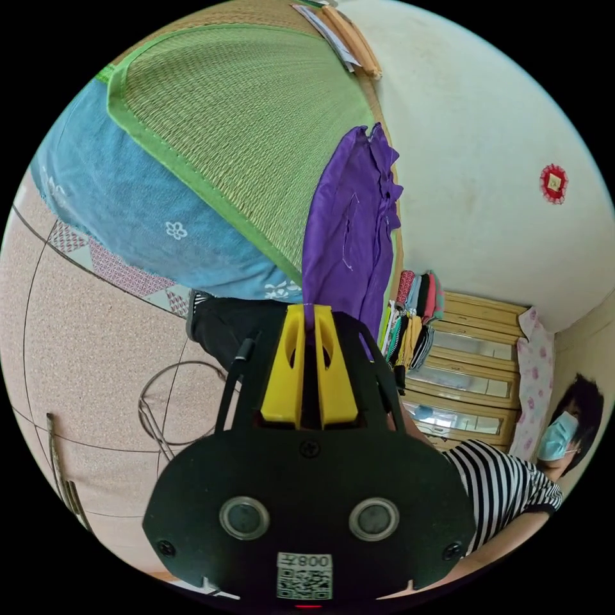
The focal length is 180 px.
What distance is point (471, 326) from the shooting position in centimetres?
151.6

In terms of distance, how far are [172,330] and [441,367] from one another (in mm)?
2274

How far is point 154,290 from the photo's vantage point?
55.9cm

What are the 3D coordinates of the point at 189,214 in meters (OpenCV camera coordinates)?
(-0.120, -0.098, 0.140)

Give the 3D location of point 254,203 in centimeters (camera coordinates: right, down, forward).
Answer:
(-5.8, -11.4, 16.1)

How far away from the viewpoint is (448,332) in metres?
1.638

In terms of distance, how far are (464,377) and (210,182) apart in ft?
7.569

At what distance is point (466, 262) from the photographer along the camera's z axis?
129.1cm

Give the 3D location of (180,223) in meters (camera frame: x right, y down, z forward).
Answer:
(-0.139, -0.096, 0.149)

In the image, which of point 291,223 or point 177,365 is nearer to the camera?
point 291,223

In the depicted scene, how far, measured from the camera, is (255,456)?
0.044 m

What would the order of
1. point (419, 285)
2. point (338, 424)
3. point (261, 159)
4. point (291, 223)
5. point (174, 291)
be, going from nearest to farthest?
point (338, 424)
point (261, 159)
point (291, 223)
point (174, 291)
point (419, 285)

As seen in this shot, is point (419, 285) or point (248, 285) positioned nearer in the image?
point (248, 285)

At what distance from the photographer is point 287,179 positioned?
0.634ft

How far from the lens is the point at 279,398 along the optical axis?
6.8 cm

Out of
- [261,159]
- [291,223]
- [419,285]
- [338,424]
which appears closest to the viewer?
[338,424]

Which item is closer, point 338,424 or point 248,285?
point 338,424

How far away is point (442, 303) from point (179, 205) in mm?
1964

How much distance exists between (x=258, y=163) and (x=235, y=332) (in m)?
0.301

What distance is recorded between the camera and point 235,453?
0.044m

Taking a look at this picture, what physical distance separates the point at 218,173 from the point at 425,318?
1874 mm

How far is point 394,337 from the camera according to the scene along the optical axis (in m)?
1.139

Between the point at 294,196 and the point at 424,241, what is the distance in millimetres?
1625
